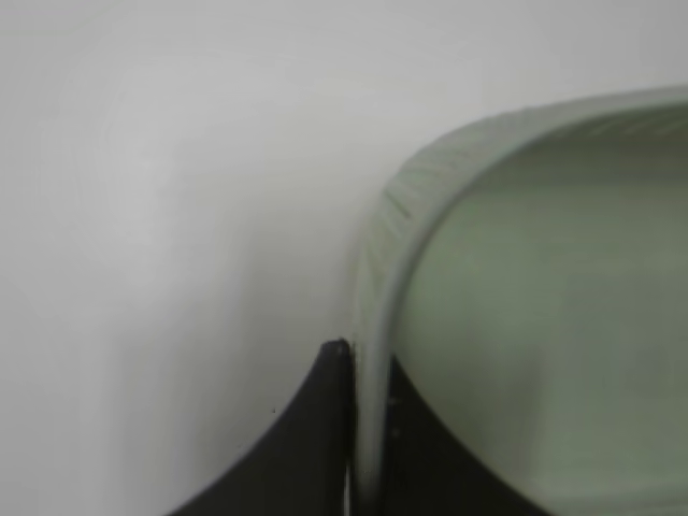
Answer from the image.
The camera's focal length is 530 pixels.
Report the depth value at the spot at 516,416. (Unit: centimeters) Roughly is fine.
18

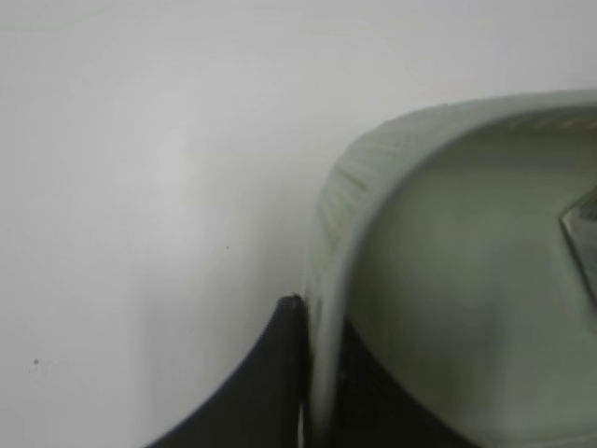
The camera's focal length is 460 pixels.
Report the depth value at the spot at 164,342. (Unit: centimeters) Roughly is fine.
20

